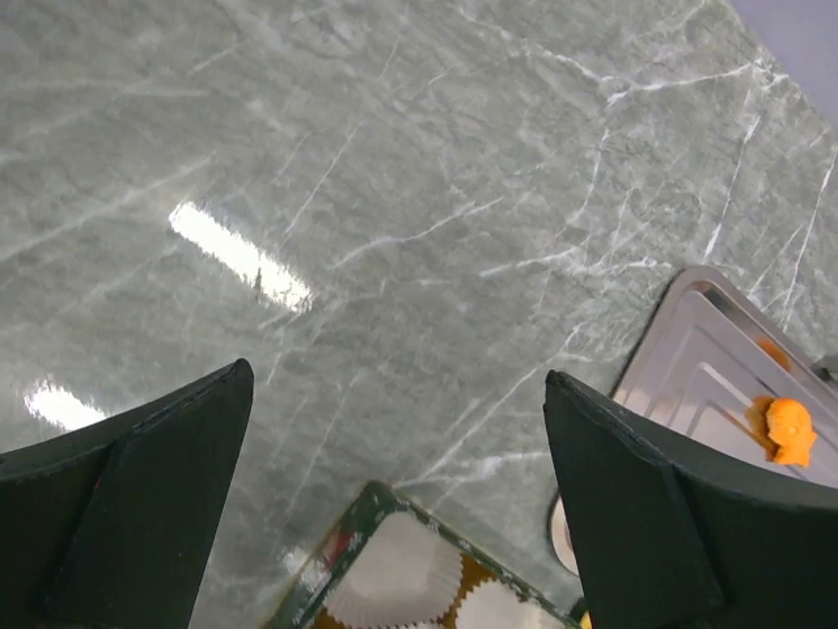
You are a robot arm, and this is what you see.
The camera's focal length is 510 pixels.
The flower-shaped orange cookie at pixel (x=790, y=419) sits 42.2 cm from the camera.
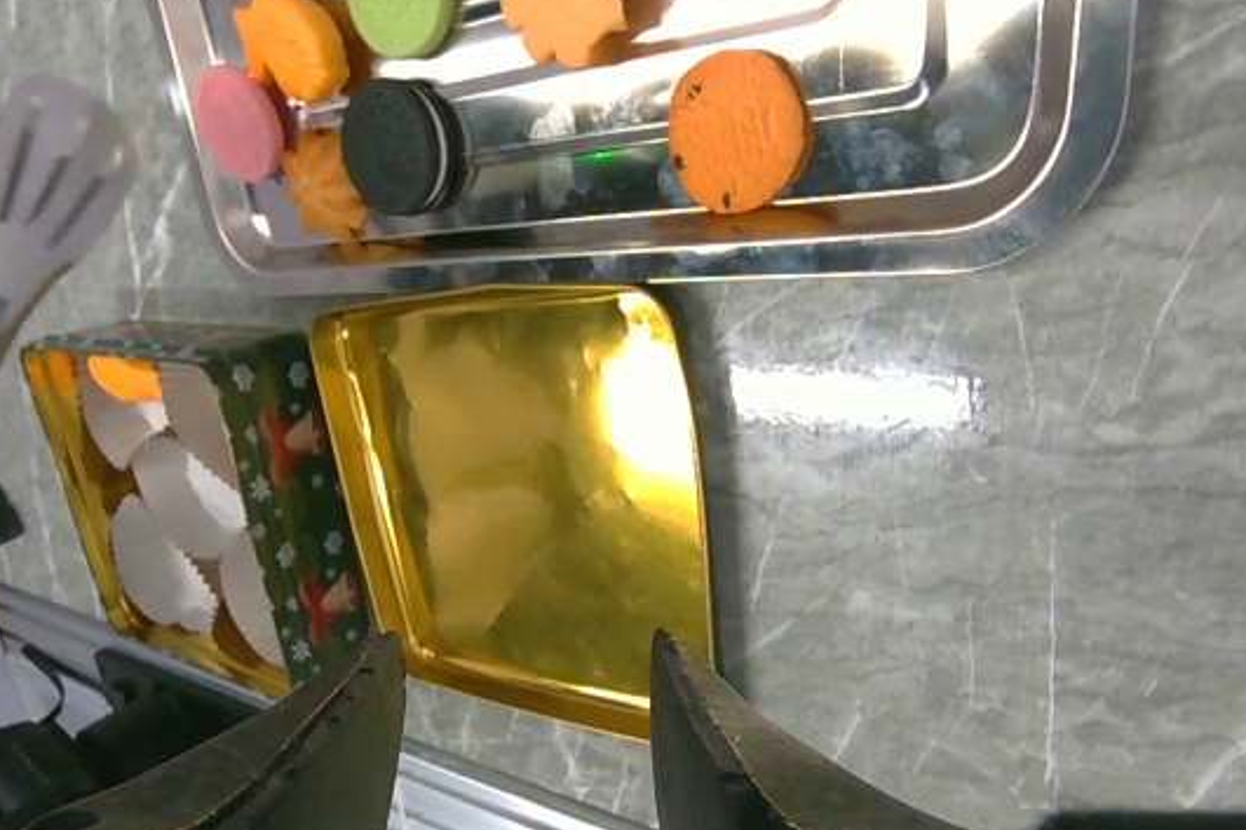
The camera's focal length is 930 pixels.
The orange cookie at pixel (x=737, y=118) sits 25.5 cm from the camera.
